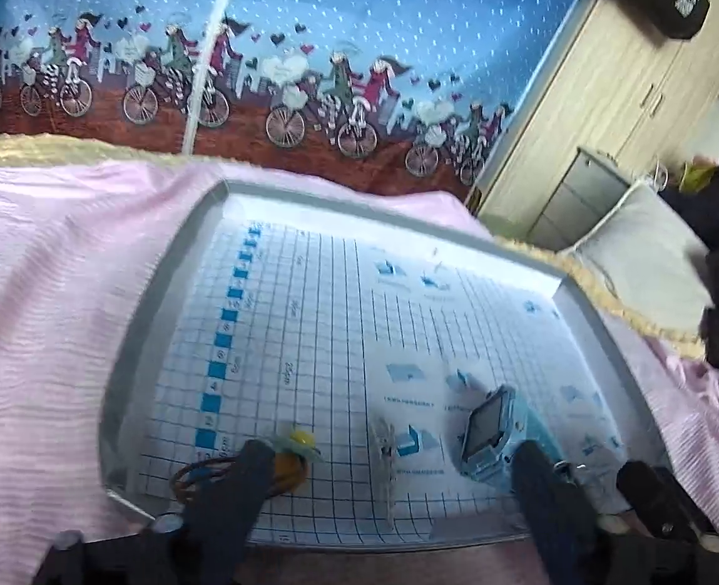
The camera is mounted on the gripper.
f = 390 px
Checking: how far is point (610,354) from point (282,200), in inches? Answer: Approx. 12.3 in.
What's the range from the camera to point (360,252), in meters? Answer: Approx. 0.312 m.
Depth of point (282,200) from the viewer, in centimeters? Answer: Approx. 30.1 cm.
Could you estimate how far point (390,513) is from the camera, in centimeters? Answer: Approx. 16.2 cm.
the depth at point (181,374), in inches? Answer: Approx. 7.2 in.
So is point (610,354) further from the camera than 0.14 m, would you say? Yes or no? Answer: Yes.
